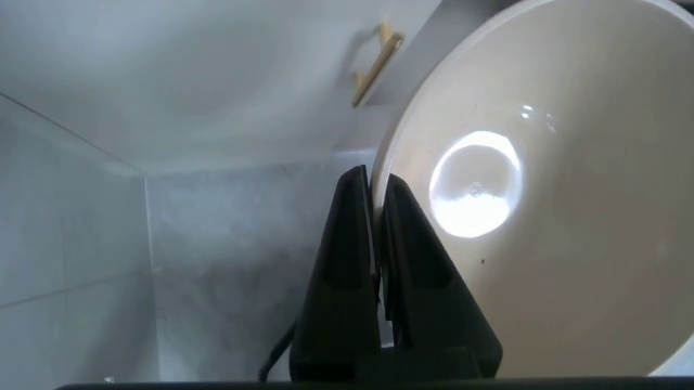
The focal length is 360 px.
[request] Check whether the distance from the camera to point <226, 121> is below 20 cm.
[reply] nope
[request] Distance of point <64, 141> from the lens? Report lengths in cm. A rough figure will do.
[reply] 49 cm
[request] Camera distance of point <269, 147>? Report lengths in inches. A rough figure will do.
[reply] 26 in
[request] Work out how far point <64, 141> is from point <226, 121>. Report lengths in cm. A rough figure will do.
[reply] 23 cm
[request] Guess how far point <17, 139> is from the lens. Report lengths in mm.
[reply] 434 mm
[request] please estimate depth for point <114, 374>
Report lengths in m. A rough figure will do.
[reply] 0.62 m
